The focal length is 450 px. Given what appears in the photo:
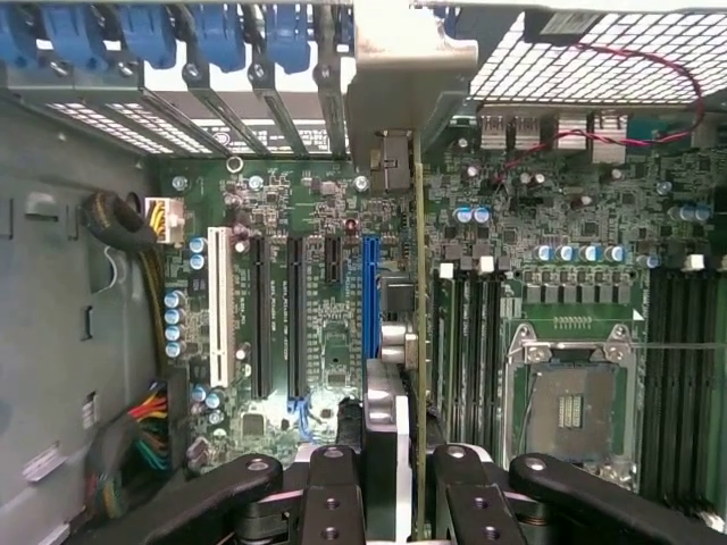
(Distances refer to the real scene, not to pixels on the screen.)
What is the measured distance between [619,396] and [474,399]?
85 mm

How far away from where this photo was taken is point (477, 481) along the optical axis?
0.299 feet

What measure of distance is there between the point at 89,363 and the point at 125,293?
0.04 meters

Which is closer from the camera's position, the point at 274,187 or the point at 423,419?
the point at 423,419

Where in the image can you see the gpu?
(419, 342)

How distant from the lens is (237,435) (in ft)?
0.83

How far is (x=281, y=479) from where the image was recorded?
9.7cm

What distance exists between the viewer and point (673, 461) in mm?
259

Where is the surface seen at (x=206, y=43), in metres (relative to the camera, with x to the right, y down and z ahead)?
(-0.044, -0.066, 0.125)

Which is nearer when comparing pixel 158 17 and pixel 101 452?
pixel 158 17

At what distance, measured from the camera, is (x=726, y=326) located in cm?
25.5

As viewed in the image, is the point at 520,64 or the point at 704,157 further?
the point at 704,157

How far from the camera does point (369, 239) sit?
243 millimetres

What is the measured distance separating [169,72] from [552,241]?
0.675 feet

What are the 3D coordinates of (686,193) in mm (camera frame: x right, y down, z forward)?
(184, -48, 250)

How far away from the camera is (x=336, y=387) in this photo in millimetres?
253

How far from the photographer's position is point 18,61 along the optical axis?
0.431 feet

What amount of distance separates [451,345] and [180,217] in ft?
0.54
